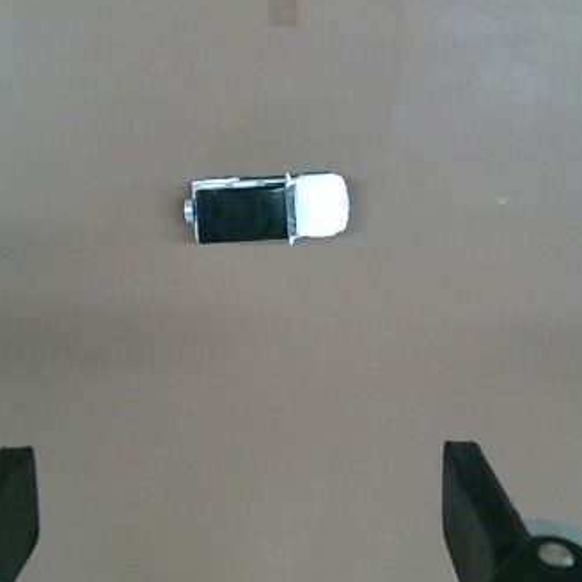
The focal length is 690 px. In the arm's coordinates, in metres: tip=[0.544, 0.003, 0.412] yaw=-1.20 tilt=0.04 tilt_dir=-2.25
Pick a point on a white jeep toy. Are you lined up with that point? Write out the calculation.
White jeep toy: at (268, 210)
Spot straight below the gripper: (264, 218)
Gap right in the image ≈ 0.003 m
Gap up in the image ≈ 0.006 m
Image right, in the arm's axes = (cos(yaw), sin(yaw)) = (cos(-1.20), sin(-1.20)) = (0.362, -0.932)
Image up, in the arm's axes = (-sin(yaw), cos(yaw)) = (0.932, 0.362)
Move = gap right * image right + gap up * image up = 0.003 * (0.362, -0.932) + 0.006 * (0.932, 0.362) = (0.007, -0.001) m
Goal = tip + move = (0.544, 0.003) + (0.007, -0.001) = (0.551, 0.002) m
Distance to move = sqrt(0.007^2 + (-0.001)^2) = 0.007 m
Lined up (within 0.02 m)? 0.007 < 0.02, so yes
